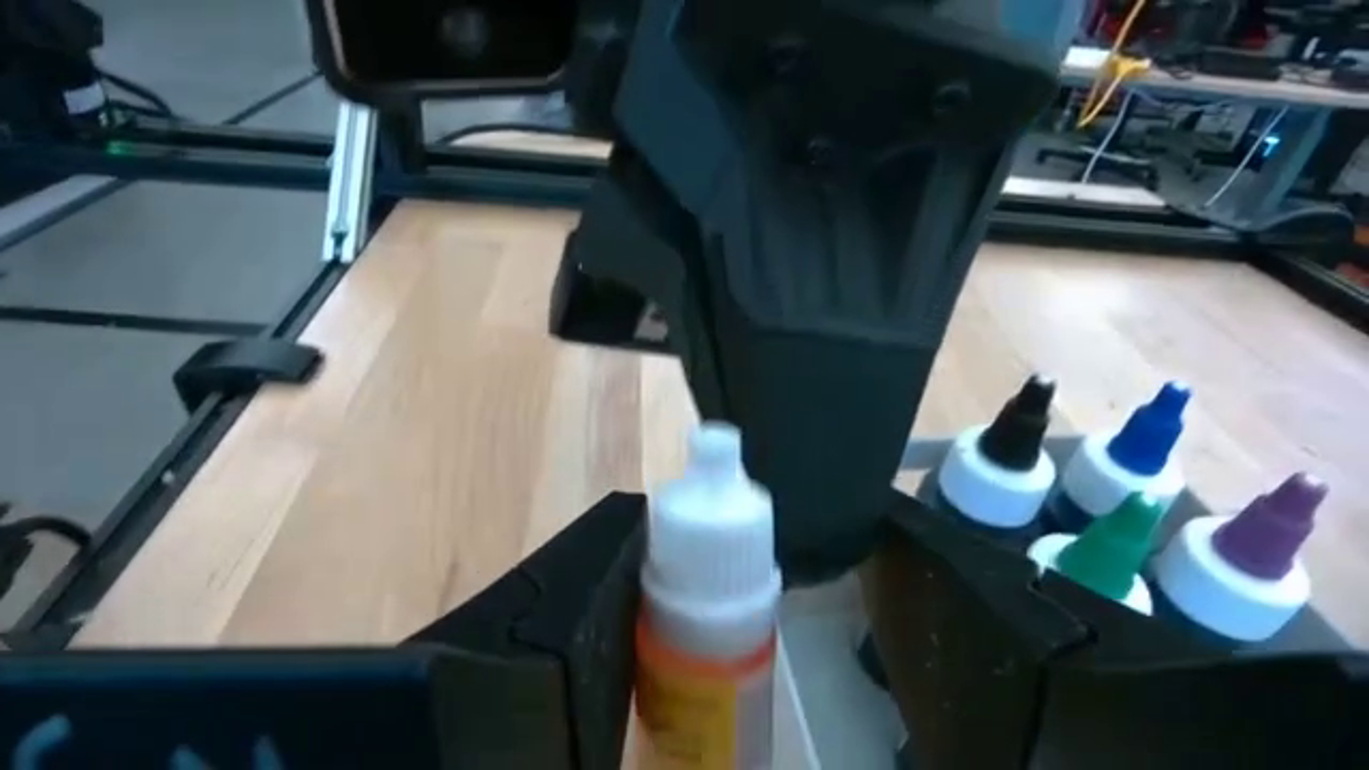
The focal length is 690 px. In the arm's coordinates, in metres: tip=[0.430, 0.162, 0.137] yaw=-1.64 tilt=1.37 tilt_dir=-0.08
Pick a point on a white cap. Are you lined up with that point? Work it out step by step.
White cap: pixel (706, 578)
Going straight down, the gripper lands at: (755, 505)
Offset right in the picture ~ -0.009 m
Offset up in the picture ~ -0.026 m
Picture right, in the arm's axes = (cos(yaw), sin(yaw)) = (cos(-1.64), sin(-1.64)) = (-0.069, -0.998)
Picture up, in the arm's axes = (-sin(yaw), cos(yaw)) = (0.998, -0.069)
Move = offset right * picture right + offset up * picture up = -0.009 * (-0.069, -0.998) + (-0.026) * (0.998, -0.069) = (-0.025, 0.011) m
Target = tip + move = (0.430, 0.162) + (-0.025, 0.011) = (0.405, 0.173) m
Length of the move = sqrt((-0.025)**2 + 0.011**2) = 0.027 m
Lined up (within 0.02 m)? 0.027 >= 0.02, so no
